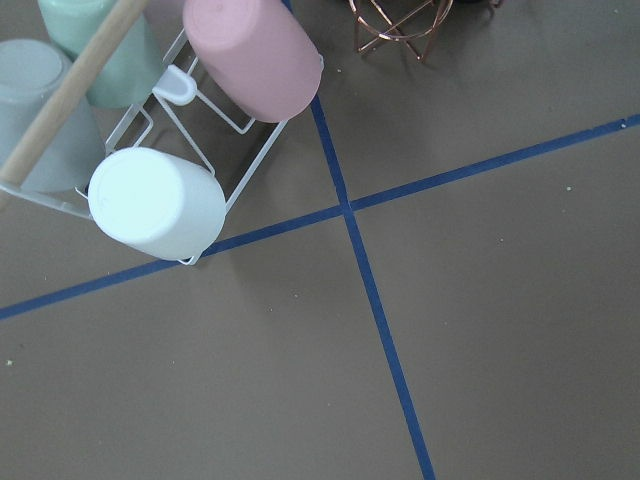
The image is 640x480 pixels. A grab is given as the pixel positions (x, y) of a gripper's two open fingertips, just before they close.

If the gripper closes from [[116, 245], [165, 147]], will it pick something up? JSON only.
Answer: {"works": true}

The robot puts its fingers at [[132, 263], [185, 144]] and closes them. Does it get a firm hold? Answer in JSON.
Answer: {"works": true}

